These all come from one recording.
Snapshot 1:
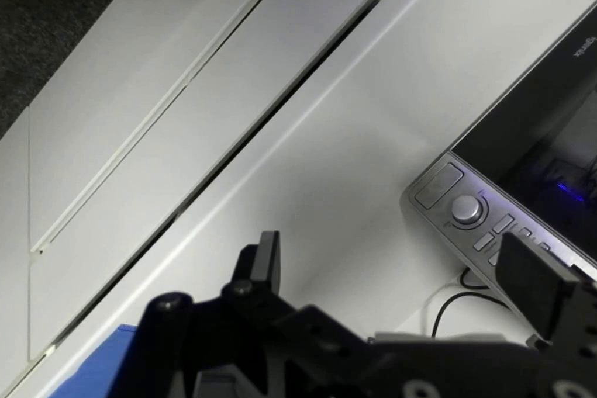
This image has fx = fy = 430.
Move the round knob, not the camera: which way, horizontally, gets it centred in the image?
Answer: Left
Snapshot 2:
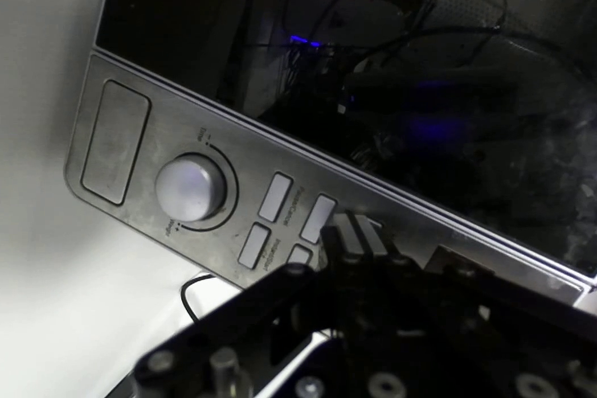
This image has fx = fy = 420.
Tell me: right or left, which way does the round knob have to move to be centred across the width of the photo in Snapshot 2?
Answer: Right
